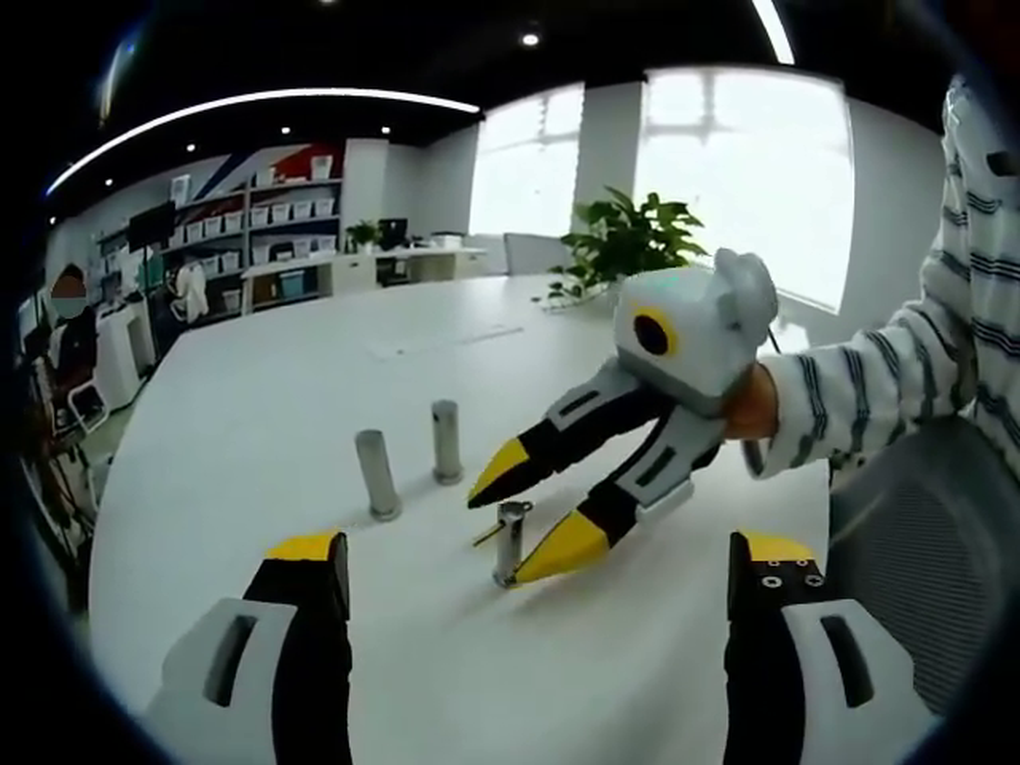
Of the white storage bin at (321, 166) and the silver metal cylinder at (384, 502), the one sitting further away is the white storage bin.
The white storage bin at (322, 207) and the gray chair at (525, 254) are 4.38 m apart.
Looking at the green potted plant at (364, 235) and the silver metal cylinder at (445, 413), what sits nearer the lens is the silver metal cylinder.
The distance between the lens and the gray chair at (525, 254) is 1.44 m.
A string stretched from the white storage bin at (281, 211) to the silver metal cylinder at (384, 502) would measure 5.39 m.
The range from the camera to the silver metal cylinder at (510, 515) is 0.15 m.
